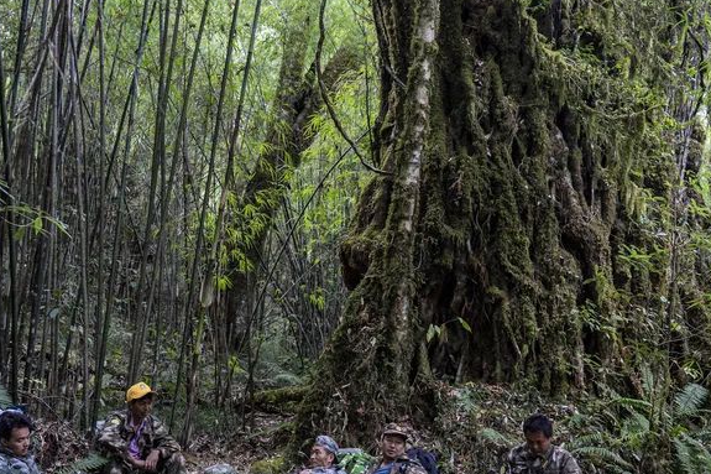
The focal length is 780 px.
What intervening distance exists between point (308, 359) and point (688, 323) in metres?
4.31

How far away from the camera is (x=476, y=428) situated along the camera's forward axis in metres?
5.11

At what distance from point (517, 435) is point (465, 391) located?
0.47 metres

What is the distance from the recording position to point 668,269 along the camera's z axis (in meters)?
5.38

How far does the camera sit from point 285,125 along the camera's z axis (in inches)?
329

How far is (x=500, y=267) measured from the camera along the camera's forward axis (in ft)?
19.1

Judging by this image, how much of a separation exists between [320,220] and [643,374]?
12.4 ft

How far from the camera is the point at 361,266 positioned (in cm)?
602

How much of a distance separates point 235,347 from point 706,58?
4.85 m

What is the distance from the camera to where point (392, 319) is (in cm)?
549

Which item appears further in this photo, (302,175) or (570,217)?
(302,175)

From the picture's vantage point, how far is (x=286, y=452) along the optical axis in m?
5.26

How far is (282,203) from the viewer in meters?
8.18

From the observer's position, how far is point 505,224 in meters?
5.89

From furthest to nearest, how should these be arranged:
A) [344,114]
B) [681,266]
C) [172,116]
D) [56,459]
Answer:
[344,114] → [172,116] → [681,266] → [56,459]

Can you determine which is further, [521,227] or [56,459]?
[521,227]

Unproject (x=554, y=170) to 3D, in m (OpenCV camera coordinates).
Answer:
(1.54, -0.51, 6.19)

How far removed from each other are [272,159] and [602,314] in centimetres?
415

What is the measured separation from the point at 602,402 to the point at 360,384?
163 cm

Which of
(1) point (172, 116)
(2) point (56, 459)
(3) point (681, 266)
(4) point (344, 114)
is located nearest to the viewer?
(2) point (56, 459)

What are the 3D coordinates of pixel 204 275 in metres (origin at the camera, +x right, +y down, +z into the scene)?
(-1.07, 0.27, 5.51)

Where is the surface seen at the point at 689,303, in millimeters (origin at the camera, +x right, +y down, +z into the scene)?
(2459, 499, 5840)
